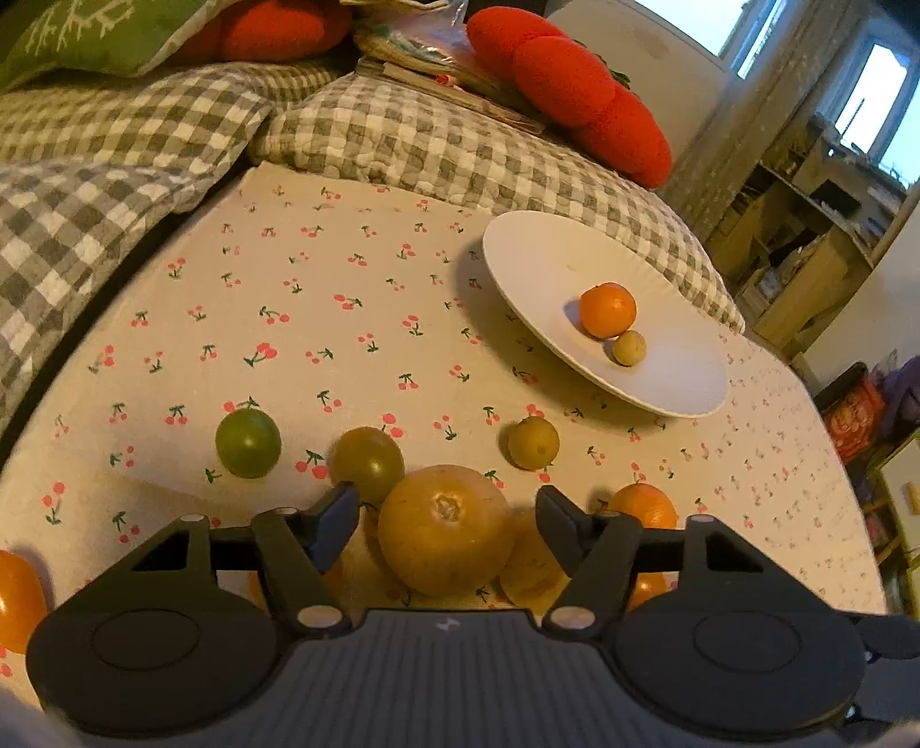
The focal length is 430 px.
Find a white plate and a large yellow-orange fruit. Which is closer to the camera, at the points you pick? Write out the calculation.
White plate: pixel (552, 259), depth ≈ 32.6 cm
Large yellow-orange fruit: pixel (446, 530), depth ≈ 14.0 cm
Compare the depths: 14.0 < 32.6
Closer: large yellow-orange fruit
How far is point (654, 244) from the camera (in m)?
0.415
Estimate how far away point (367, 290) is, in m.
0.261
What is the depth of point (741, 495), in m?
0.273
